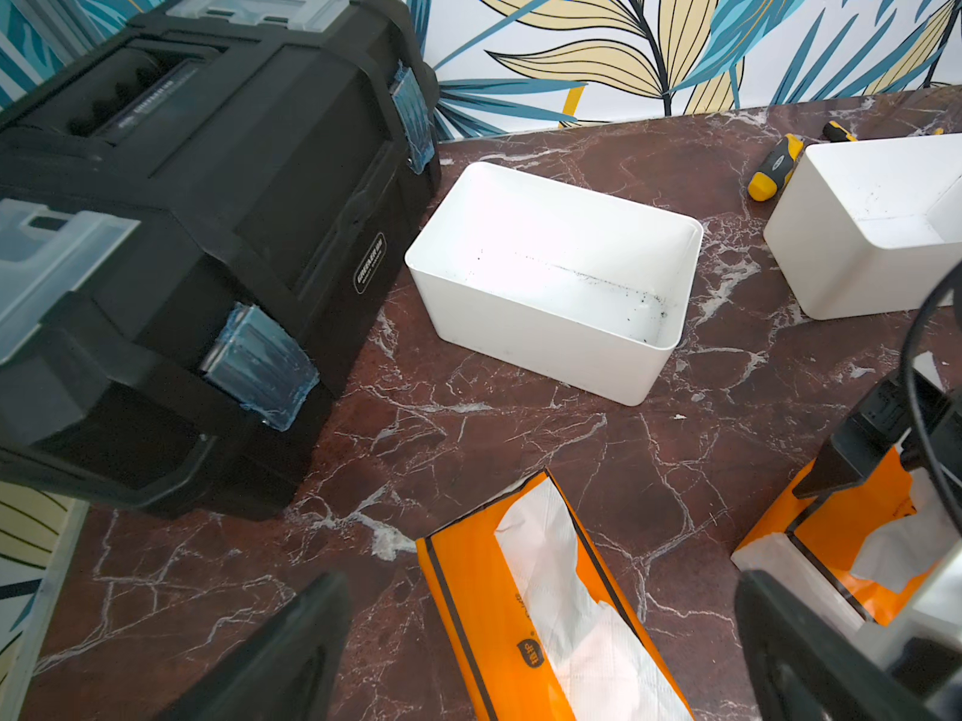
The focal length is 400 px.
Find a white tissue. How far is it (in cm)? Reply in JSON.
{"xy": [615, 687], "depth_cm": 19.6}
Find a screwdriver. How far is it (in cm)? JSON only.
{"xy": [776, 169], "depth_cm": 48.2}
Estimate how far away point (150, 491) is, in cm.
20.2
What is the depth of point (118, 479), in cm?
19.3
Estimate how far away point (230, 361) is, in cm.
21.9
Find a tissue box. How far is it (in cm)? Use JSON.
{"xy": [499, 619], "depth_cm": 20.7}
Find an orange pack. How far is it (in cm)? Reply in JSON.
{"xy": [511, 682], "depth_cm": 19.5}
